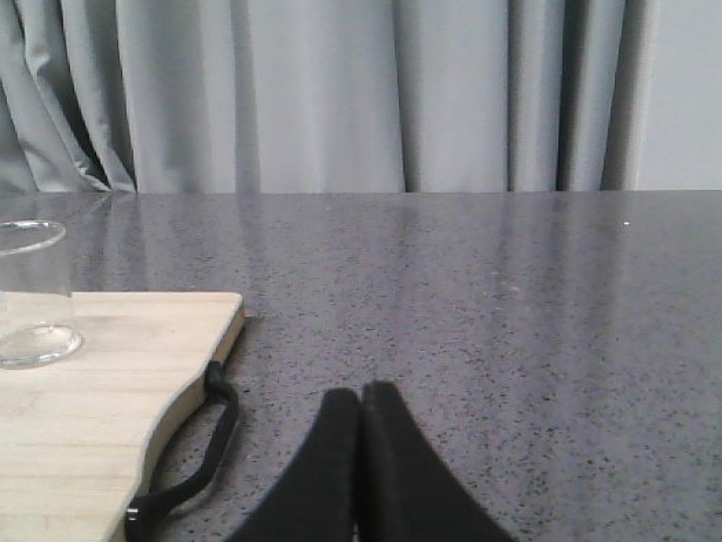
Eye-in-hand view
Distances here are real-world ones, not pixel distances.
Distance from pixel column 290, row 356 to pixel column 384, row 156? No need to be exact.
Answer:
Around 15 inches.
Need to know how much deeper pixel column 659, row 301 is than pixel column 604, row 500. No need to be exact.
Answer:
It's 7 inches farther away.
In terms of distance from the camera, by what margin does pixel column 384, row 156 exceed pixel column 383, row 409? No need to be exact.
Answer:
It's 24 inches deeper.
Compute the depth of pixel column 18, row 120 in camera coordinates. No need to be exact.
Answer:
About 28 inches from the camera.
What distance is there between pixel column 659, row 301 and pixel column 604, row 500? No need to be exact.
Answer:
Straight line: 8 inches.
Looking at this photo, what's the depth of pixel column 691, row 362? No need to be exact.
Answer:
It's roughly 14 inches from the lens.
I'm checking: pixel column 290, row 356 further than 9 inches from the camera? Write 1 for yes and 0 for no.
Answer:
1
